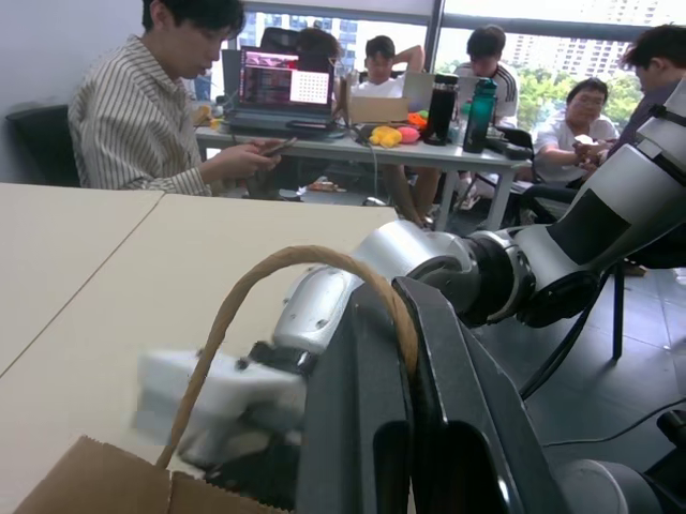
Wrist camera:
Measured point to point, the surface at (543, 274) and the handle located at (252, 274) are 11 in apart.
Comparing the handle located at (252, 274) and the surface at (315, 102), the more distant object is the surface at (315, 102).
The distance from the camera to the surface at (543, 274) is 13 in.
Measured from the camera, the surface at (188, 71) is 36 in away.
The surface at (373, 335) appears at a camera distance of 3 in.
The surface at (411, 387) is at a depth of 3 in.
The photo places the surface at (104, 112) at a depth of 32 in.
